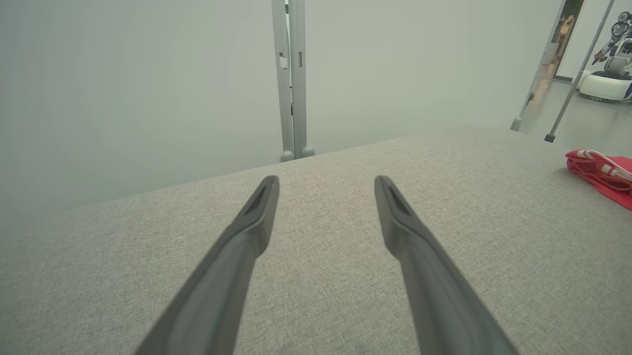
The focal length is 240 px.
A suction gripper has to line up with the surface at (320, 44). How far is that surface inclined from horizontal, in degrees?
approximately 89 deg
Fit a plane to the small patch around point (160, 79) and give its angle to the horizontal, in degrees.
approximately 90 deg
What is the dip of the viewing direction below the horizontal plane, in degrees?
approximately 32 deg
